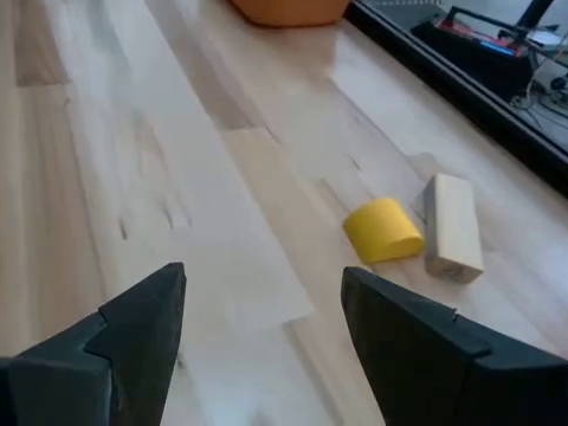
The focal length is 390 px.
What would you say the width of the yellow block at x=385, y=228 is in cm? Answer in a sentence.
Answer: My estimate is 3.5 cm.
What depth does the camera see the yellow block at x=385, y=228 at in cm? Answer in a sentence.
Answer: I'd estimate 21.3 cm.
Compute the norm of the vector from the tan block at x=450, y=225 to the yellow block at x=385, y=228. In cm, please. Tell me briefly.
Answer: Around 4.4 cm, point to point.
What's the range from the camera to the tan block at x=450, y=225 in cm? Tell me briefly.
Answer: 22.4 cm, roughly.
